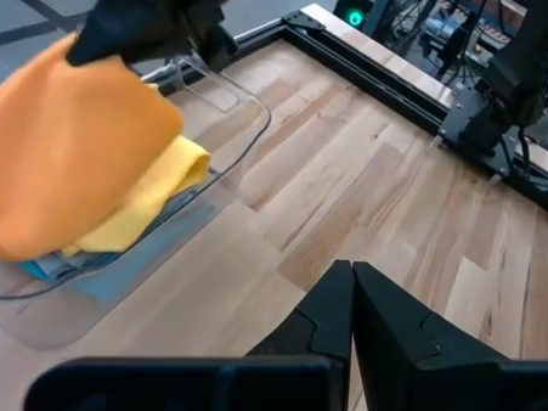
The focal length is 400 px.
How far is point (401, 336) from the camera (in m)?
0.07
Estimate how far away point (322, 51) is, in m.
0.65
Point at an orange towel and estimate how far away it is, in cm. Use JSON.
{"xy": [50, 142], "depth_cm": 25.5}
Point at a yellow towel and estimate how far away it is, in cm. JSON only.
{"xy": [178, 172], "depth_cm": 32.4}
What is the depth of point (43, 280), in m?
0.30
